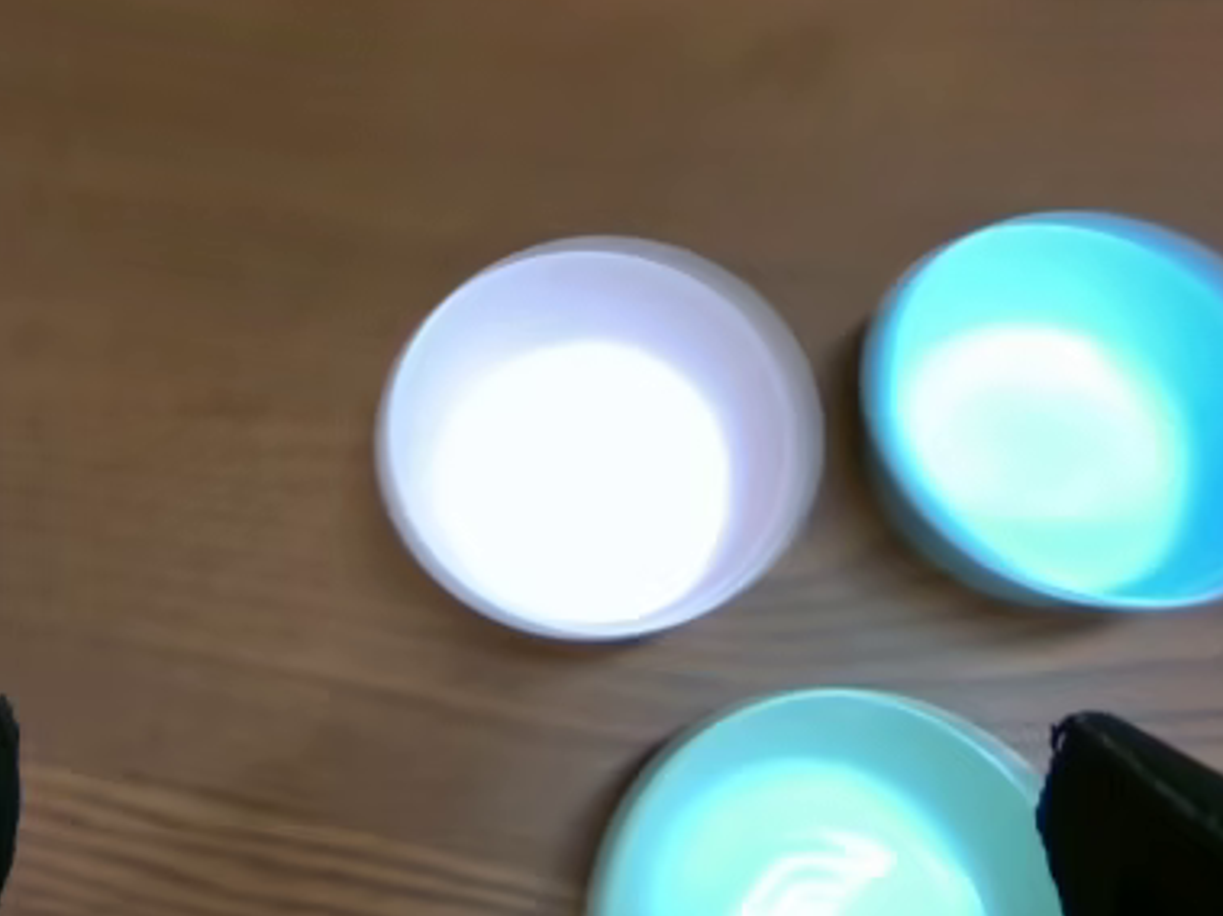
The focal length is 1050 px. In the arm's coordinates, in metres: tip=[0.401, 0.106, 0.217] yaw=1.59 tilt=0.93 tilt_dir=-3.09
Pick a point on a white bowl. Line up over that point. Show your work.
White bowl: pixel (601, 433)
Where the gripper would land: (559, 862)
Offset right in the image ≈ 0.014 m
Offset up in the image ≈ 0.131 m
Image right, in the arm's axes = (cos(yaw), sin(yaw)) = (cos(1.59), sin(1.59)) = (-0.019, 1.000)
Image up, in the arm's axes = (-sin(yaw), cos(yaw)) = (-1.000, -0.019)
Move = offset right × image right + offset up × image up = 0.014 × (-0.019, 1.000) + 0.131 × (-1.000, -0.019) = (-0.131, 0.012) m
New position = tip + move = (0.401, 0.106) + (-0.131, 0.012) = (0.270, 0.118) m
Distance to move = √((-0.131)² + 0.012²) = 0.132 m
Lined up before moving (within 0.02 m)? 0.132 ≥ 0.02, so no
